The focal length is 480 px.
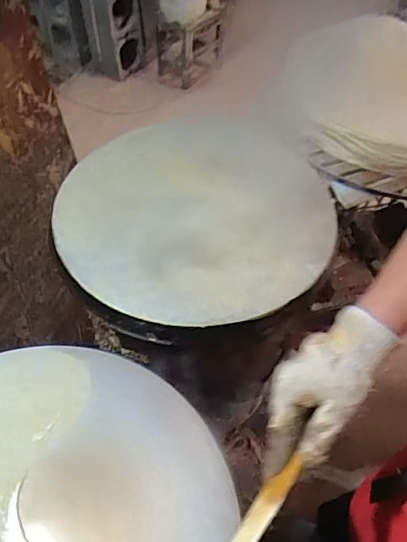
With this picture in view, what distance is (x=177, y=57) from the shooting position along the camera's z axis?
8.909 feet

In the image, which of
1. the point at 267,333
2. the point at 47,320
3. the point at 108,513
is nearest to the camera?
the point at 108,513

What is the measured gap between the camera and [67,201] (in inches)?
27.04

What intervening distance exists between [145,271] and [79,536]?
0.293m

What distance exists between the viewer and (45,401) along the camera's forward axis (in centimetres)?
48.0

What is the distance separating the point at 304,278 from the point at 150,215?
0.216m

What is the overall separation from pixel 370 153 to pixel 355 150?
0.025m

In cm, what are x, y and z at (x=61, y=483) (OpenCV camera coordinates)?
(-13.1, 19.6, 43.6)

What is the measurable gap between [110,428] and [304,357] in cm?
20.3

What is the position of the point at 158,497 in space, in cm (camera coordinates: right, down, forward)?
(-4.2, 21.1, 43.8)

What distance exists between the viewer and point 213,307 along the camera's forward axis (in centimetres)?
56.9

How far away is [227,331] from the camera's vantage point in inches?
22.47

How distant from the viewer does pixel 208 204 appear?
2.152 ft

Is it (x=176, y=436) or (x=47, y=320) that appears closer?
(x=176, y=436)

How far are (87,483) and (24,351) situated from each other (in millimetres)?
163

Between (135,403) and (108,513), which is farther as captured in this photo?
(135,403)

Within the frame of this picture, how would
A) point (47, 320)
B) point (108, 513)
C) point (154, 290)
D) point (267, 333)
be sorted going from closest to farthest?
point (108, 513), point (154, 290), point (267, 333), point (47, 320)

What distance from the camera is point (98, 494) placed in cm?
43.3

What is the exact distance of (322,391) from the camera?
42.0 centimetres

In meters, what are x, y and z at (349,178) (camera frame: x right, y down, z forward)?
(0.242, -0.153, 0.796)

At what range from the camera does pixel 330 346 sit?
17.02 inches

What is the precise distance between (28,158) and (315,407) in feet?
2.442
